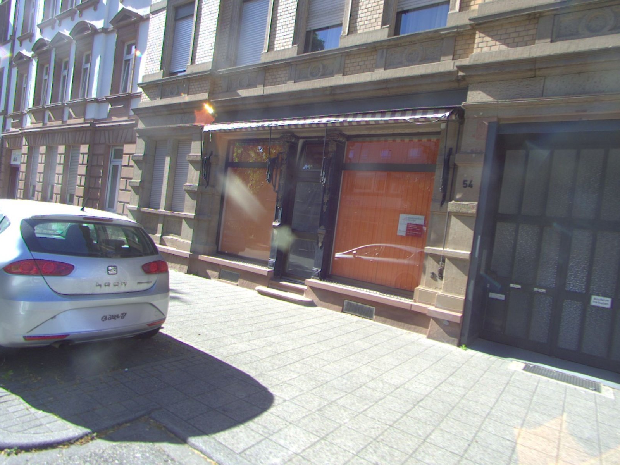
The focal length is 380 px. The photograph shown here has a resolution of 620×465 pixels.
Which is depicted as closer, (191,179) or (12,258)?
(12,258)

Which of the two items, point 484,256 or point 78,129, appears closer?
point 484,256

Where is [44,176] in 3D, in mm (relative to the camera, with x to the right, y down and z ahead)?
(-10942, -2207, 16385)

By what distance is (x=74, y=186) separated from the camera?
15.1m

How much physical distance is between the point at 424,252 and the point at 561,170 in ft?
8.44

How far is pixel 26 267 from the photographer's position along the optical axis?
3.41 metres

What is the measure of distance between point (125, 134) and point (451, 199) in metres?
11.0

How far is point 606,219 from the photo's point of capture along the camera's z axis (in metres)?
5.71

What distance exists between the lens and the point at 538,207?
627 cm

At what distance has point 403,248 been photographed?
741 centimetres

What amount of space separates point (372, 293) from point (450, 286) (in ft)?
4.93

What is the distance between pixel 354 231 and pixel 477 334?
308 cm

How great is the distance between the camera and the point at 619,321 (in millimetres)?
5518

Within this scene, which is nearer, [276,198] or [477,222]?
[477,222]

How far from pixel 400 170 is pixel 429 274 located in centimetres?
203

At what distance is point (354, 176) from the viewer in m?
8.20

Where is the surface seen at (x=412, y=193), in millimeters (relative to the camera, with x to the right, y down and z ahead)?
(1994, -726, 7363)

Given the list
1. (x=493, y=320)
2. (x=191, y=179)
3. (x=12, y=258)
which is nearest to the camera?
(x=12, y=258)

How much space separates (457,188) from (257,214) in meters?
5.22

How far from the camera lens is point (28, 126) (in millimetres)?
17718

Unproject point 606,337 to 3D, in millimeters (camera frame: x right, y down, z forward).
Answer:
(4514, 1537, 5595)

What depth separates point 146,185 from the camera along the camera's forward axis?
476 inches

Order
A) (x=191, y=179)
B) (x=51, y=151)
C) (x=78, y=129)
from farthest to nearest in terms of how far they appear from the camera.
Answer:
(x=51, y=151), (x=78, y=129), (x=191, y=179)
